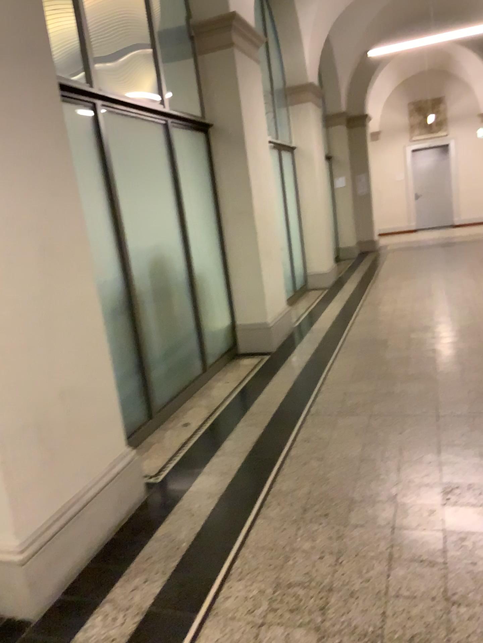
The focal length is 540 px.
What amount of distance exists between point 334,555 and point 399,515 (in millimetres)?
392

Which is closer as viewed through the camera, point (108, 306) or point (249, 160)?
point (108, 306)

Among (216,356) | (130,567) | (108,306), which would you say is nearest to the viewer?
(130,567)

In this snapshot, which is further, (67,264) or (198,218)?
(198,218)

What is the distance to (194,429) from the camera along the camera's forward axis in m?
3.60

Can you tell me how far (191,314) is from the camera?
14.5 feet

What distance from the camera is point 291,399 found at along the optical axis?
391cm

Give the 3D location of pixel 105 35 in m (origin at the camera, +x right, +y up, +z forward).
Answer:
(-0.87, 1.80, 3.45)

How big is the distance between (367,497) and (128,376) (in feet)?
5.40

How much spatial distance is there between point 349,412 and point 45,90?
2.57m

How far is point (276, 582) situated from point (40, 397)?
1.17 m

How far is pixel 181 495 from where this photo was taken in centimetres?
277

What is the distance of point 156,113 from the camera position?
3961 mm

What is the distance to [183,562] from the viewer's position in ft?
7.31

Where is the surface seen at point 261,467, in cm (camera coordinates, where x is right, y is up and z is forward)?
(12, -85, 297)

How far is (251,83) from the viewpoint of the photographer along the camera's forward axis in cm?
496

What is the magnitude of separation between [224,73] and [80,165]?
234cm

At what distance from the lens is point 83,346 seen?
7.98ft

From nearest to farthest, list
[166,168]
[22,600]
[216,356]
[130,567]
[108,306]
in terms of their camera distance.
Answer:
[22,600]
[130,567]
[108,306]
[166,168]
[216,356]

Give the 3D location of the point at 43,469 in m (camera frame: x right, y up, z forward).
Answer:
(-0.79, -0.62, 2.13)

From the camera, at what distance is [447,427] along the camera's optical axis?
3129 millimetres

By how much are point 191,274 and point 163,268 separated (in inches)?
18.7
